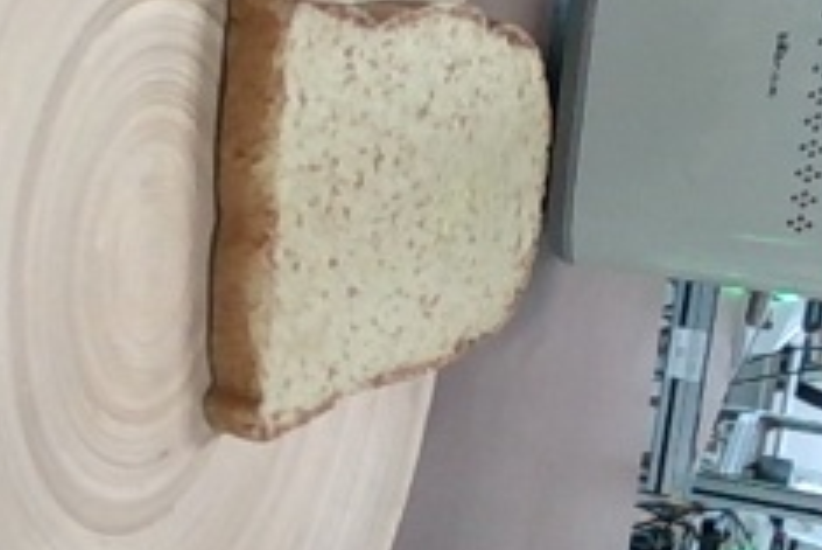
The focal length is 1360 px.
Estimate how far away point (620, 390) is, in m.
1.250
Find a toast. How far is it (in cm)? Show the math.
Location: (386, 201)
Edges: (364, 391), (393, 0)
Size in pixels = sqrt((393 - 364)^2 + (391 - 0)^2) = 392 px
Physical size: about 10.9 cm
Depth = focal length * physical size / size in pixels = 1360 * 10.9 / 392 = 37.8 cm
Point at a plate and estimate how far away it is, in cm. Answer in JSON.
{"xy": [47, 520], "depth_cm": 29.4}
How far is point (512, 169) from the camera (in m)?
0.429
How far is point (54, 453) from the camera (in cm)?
29.4
